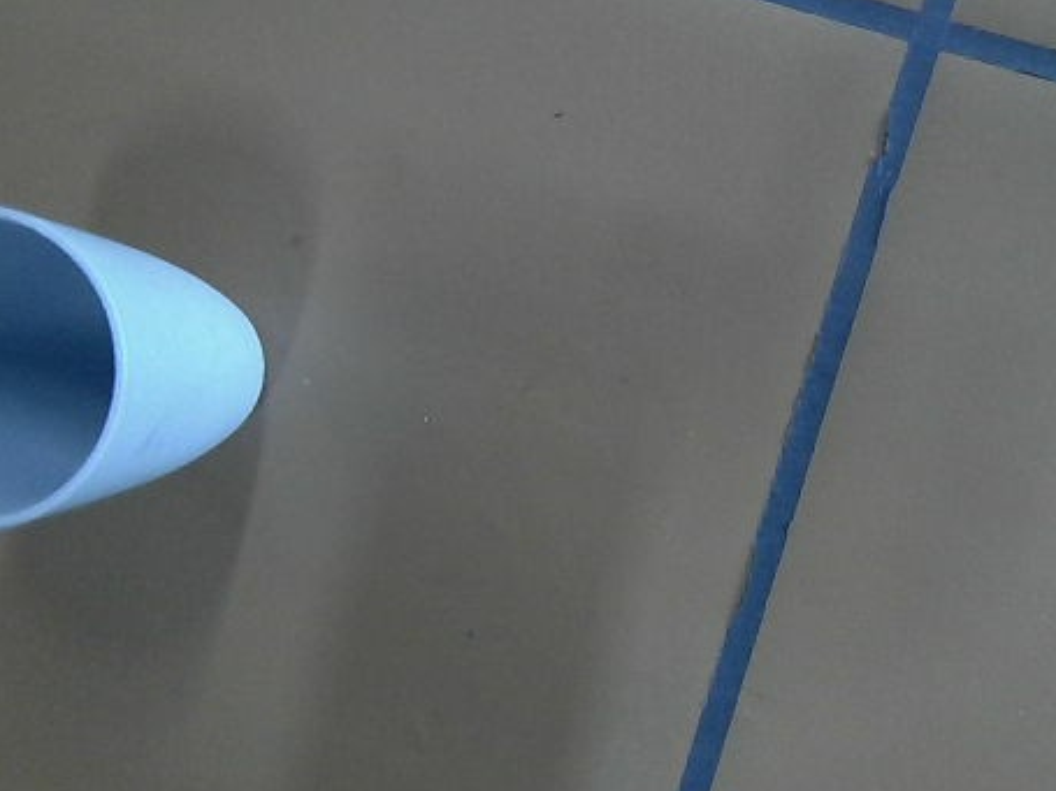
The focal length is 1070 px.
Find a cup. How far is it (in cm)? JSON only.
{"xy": [87, 367], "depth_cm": 35.5}
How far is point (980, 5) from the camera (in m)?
0.347
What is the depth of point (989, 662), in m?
0.346
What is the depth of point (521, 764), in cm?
35.6
